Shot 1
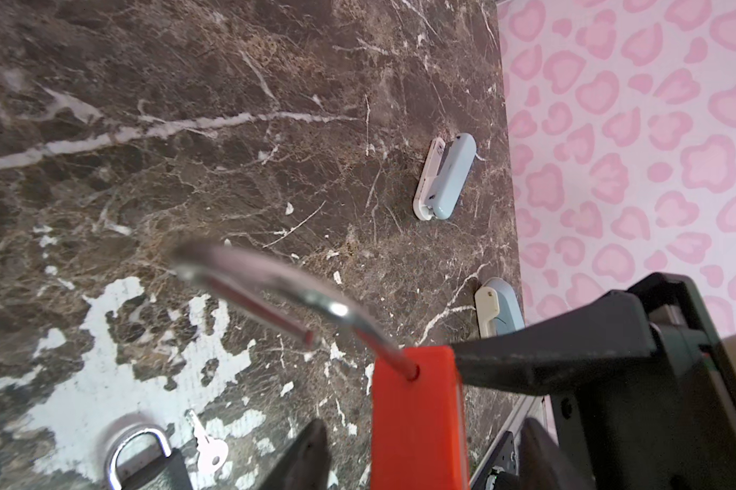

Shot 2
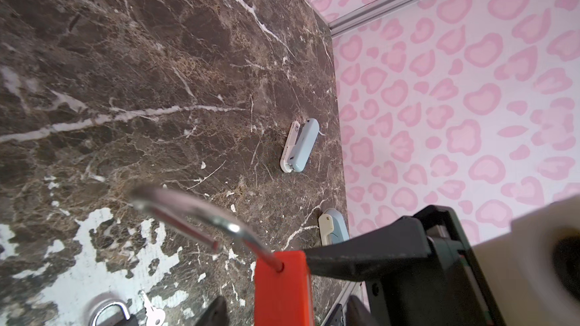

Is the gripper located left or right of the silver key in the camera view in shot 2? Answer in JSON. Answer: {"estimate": "right"}
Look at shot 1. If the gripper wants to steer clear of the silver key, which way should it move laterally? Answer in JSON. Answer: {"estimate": "right"}
